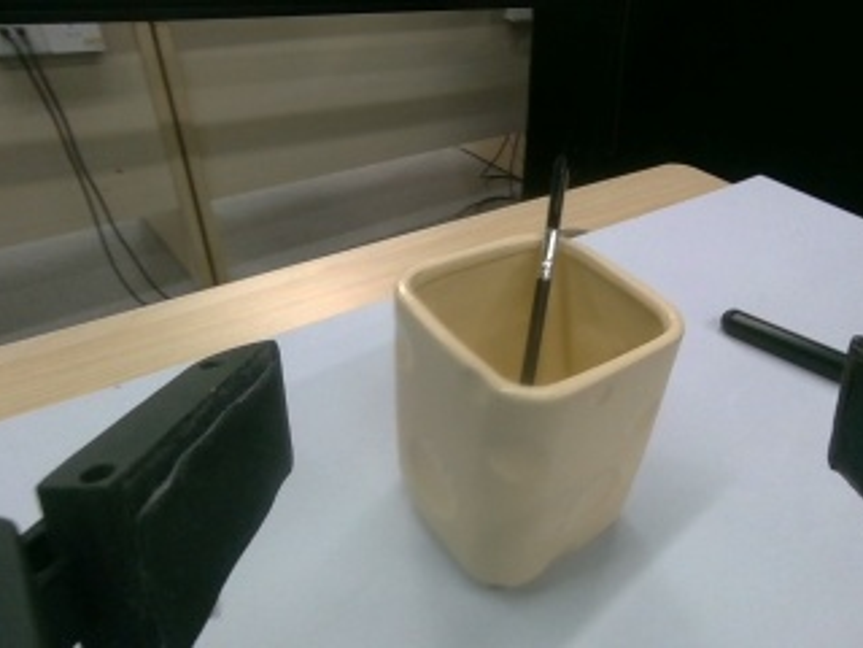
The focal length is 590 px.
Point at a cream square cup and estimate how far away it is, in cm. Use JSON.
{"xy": [519, 452], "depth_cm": 17.5}
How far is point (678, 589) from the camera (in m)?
0.24
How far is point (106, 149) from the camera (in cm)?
114.5
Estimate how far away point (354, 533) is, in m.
0.24
